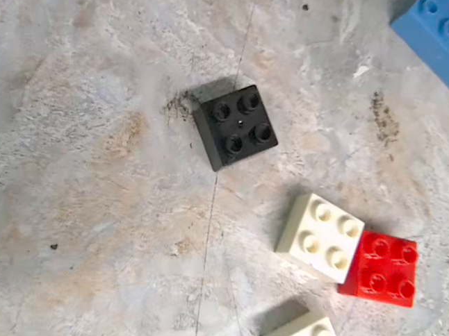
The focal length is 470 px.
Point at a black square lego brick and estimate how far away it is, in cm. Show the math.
Pixel: (232, 121)
Edge pixels: (202, 139), (267, 115)
Apparent size = sqrt((267 - 202)^2 + (139 - 115)^2) = 69 px
Actual size ≈ 3.5 cm
Depth = focal length * actual size / apparent size = 470 * 3.5 / 69 = 23.8 cm
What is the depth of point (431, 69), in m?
0.287
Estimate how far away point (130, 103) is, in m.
0.243
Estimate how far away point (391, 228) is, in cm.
26.1
